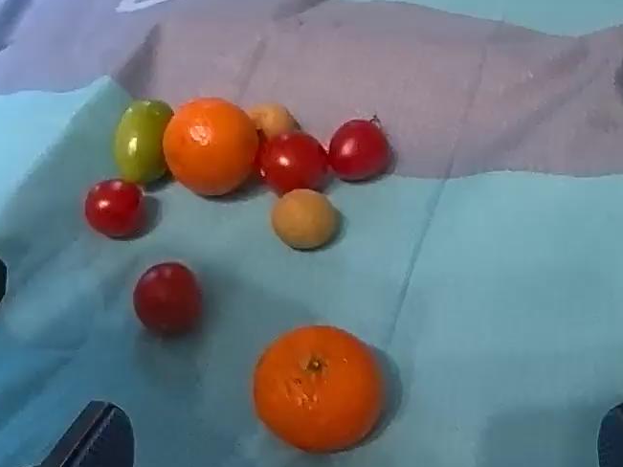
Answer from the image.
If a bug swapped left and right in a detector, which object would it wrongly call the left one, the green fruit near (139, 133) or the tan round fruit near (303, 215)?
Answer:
the tan round fruit
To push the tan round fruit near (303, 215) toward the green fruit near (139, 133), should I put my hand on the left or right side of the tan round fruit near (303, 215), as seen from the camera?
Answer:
right
